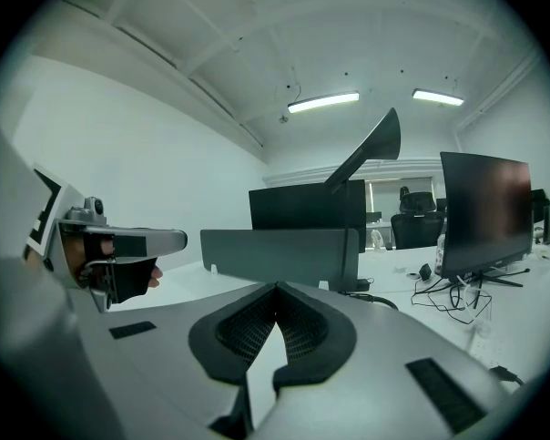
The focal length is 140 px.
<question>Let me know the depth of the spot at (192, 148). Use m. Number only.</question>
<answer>1.62</answer>
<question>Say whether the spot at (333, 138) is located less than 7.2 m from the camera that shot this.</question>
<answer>yes</answer>
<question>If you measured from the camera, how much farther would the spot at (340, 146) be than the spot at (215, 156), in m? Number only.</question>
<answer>0.92</answer>
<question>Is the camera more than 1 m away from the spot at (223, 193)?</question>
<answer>yes</answer>
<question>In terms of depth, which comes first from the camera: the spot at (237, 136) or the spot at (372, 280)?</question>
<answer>spot at (372, 280)</answer>
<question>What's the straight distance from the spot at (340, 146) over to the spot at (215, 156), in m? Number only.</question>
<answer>2.86</answer>
